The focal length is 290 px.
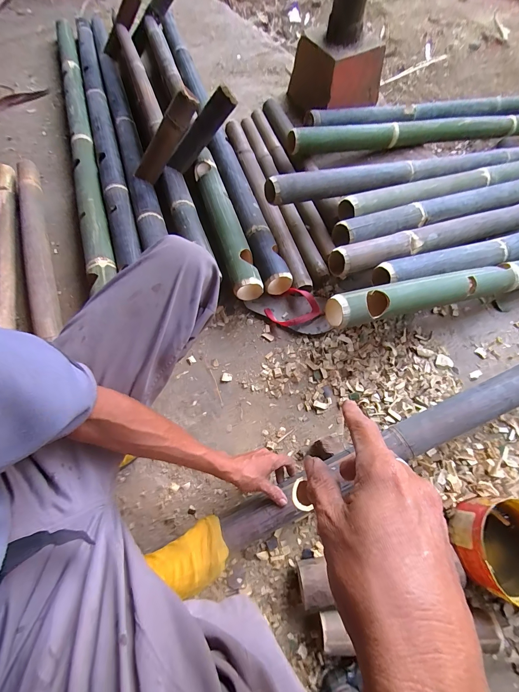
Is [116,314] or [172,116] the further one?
[172,116]

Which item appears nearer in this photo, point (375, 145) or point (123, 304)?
point (123, 304)

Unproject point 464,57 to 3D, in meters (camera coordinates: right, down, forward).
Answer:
(0.878, -1.233, 1.248)

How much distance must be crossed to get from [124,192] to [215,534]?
84.3 centimetres

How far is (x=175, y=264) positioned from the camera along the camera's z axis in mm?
375

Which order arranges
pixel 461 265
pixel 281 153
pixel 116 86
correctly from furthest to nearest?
pixel 116 86 → pixel 281 153 → pixel 461 265

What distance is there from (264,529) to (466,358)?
56.4 cm

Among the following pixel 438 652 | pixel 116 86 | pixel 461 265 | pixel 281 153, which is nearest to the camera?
pixel 438 652

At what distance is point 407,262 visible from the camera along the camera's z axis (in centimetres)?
59.0

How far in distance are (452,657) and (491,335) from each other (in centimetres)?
74.8

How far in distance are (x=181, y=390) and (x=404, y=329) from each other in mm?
531

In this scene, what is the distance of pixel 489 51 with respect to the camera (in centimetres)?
123.5

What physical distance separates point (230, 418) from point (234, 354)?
14.4 cm

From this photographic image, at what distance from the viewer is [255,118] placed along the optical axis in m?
0.89

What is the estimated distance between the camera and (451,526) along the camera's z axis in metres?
0.51

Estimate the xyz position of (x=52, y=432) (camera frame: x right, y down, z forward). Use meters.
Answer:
(-0.170, 0.071, 0.240)

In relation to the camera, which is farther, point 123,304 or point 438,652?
point 123,304

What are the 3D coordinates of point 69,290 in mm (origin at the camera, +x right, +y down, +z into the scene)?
(-486, -142, 747)

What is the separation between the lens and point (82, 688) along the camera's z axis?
8.74 inches

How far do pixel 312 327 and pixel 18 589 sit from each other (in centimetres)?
60.3

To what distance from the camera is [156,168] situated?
793 mm

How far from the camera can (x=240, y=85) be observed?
1006mm

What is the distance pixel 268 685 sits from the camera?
0.665 ft
